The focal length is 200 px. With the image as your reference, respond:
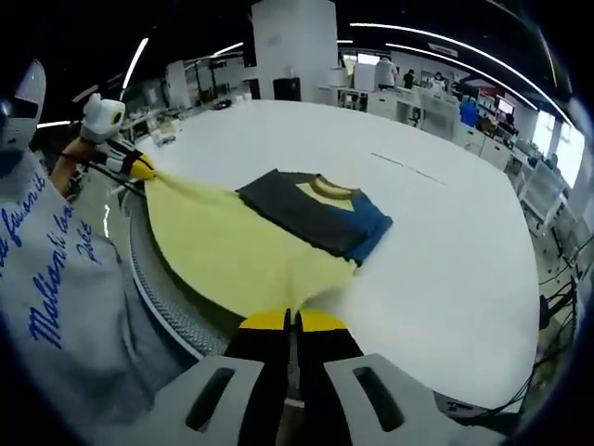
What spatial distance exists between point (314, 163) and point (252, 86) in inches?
134.85

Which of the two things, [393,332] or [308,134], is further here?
[308,134]

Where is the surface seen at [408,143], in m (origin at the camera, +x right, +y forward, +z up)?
(0.507, 0.713, 0.352)

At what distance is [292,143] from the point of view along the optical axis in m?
0.703

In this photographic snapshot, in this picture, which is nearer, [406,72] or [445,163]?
[445,163]

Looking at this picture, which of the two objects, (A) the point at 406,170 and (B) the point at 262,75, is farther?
(B) the point at 262,75

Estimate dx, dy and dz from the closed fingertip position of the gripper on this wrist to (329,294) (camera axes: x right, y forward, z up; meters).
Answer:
(0.044, 0.163, -0.056)

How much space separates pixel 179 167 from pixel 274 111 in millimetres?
771

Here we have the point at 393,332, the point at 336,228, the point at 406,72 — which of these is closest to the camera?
the point at 393,332

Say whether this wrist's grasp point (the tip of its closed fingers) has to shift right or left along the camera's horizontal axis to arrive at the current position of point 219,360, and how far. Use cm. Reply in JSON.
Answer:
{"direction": "left", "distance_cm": 4.0}

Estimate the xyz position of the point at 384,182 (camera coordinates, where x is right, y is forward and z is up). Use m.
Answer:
(0.252, 0.499, 0.112)

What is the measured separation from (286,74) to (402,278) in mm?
3163

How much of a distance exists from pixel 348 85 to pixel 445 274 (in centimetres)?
275.8

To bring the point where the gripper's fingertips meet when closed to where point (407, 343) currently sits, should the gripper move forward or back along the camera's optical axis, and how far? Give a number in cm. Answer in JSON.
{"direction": "forward", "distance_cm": 8.8}

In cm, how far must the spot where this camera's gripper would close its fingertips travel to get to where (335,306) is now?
17.3

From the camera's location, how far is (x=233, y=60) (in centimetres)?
421.2

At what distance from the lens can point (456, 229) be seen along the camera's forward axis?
362 millimetres

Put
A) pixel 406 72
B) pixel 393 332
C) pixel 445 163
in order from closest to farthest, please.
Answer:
pixel 393 332
pixel 445 163
pixel 406 72

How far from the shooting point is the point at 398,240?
358mm

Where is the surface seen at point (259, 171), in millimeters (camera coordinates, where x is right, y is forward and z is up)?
(-104, 565, 153)

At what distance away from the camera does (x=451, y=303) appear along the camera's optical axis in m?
0.243

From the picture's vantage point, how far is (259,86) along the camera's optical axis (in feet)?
9.286

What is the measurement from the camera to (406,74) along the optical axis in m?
3.882

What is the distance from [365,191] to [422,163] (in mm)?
338

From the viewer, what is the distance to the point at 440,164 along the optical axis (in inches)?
23.05

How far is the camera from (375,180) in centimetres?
50.7

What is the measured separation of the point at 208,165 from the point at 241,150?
0.471 feet
